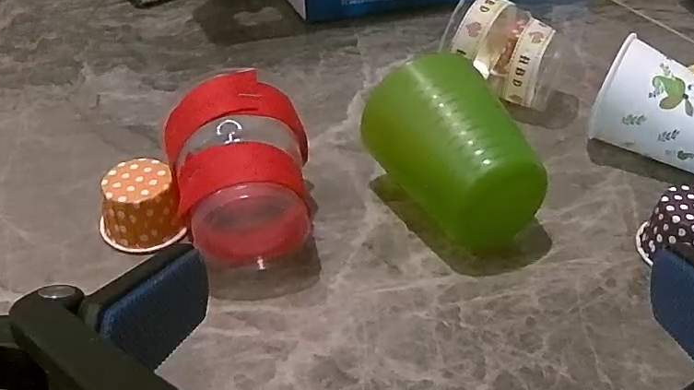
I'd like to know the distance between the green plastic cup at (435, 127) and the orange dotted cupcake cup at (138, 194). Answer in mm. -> 144 mm.
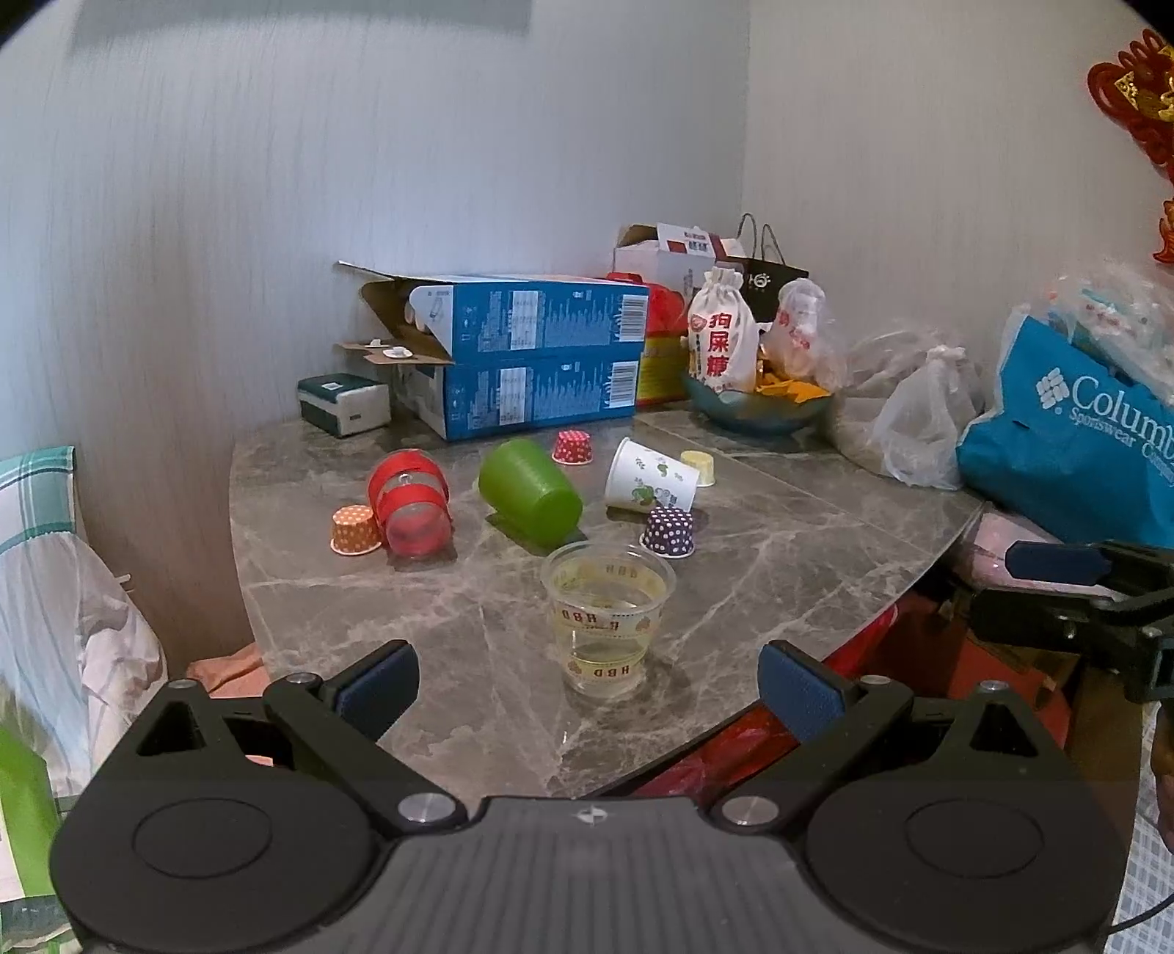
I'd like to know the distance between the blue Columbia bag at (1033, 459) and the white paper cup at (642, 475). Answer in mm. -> 527 mm.
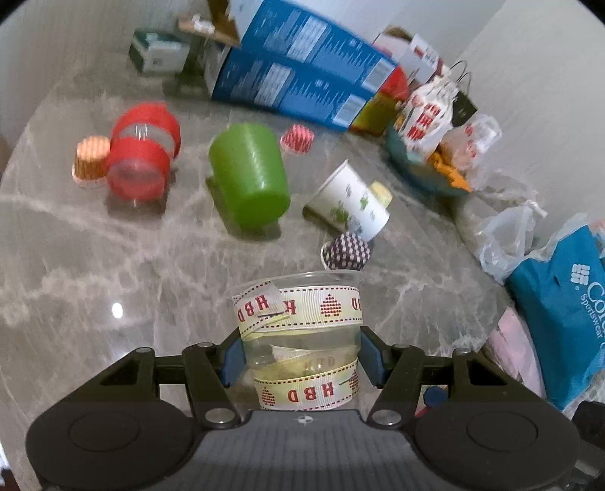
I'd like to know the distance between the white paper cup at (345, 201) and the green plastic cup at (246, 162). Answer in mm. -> 111 mm.
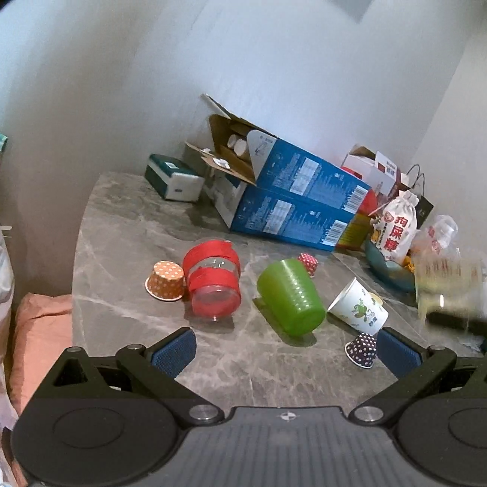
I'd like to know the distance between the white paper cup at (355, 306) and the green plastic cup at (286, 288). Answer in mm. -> 116 mm.
